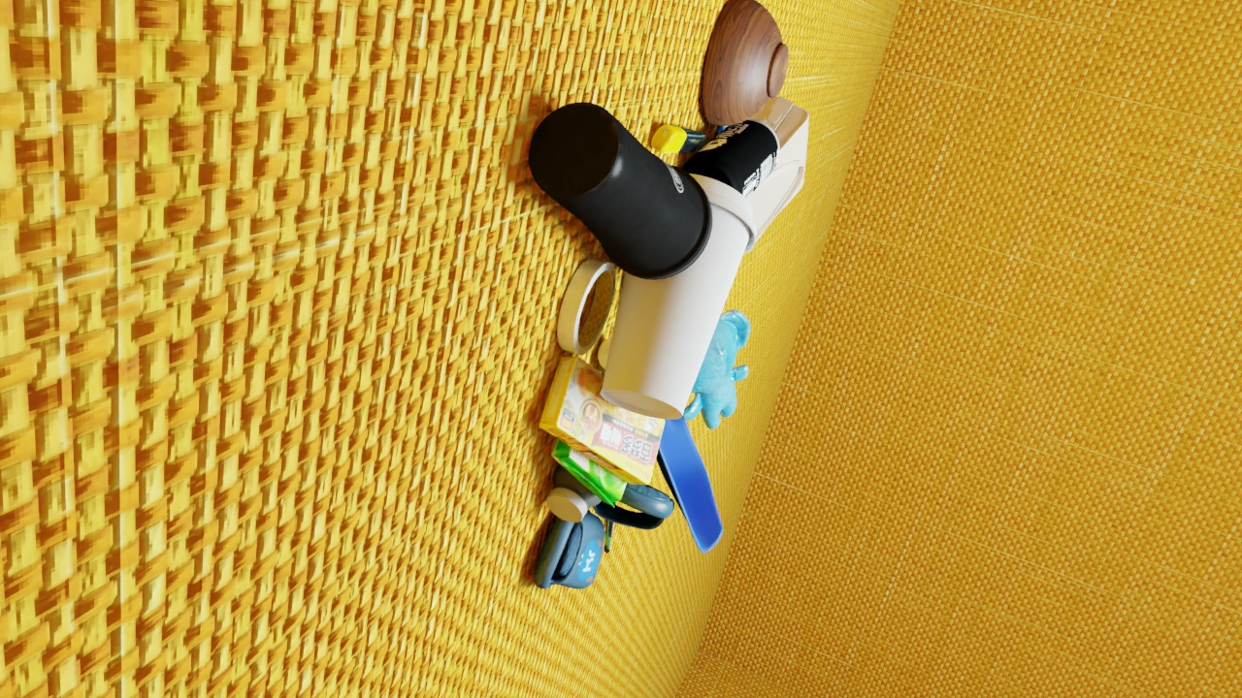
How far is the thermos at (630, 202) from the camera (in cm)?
73.2
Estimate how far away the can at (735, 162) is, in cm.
106.6
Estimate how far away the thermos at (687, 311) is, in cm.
87.7
